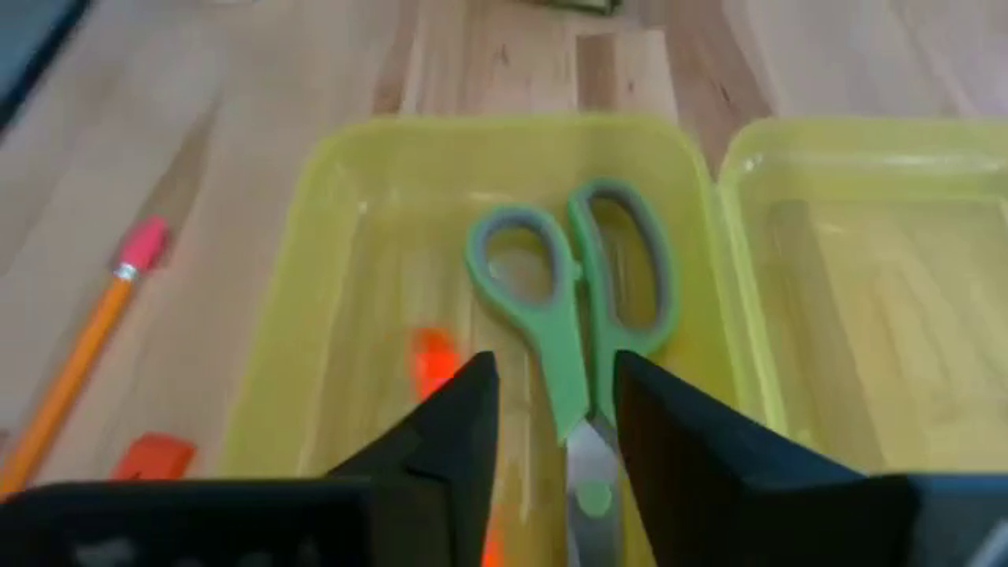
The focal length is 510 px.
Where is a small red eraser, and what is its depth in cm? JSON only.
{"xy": [145, 243], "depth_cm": 22.5}
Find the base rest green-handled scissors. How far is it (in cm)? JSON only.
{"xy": [583, 407], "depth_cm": 16.2}
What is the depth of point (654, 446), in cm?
8.1
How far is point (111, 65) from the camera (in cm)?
30.3
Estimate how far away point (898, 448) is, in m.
0.154
